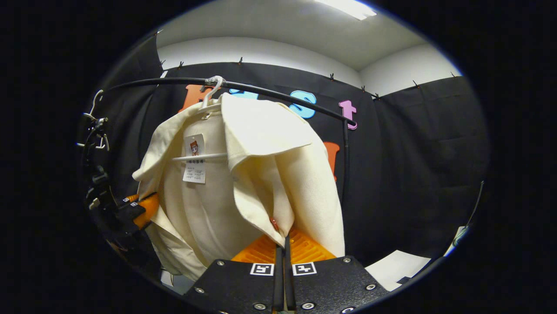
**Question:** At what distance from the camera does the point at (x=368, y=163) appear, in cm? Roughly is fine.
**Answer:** That's 97 cm.

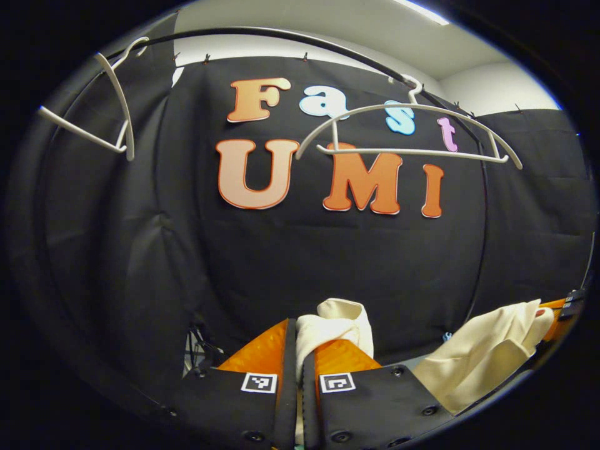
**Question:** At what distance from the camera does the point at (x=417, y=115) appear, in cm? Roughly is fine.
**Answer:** That's 70 cm.

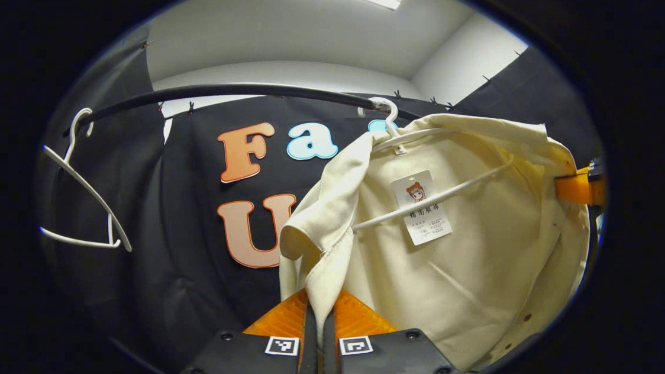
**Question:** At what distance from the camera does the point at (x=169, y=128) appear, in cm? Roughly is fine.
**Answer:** That's 75 cm.

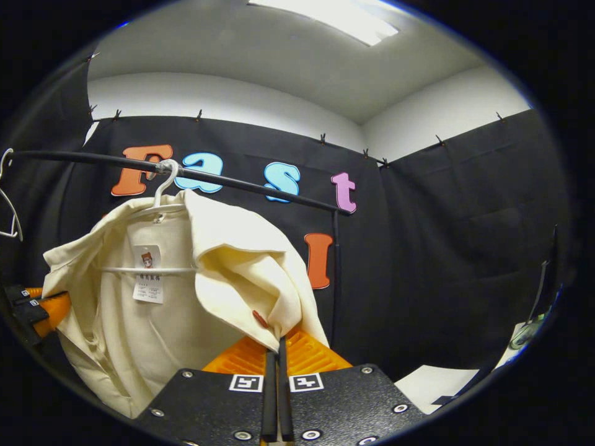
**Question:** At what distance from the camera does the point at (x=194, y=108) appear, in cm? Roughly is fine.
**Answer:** That's 131 cm.

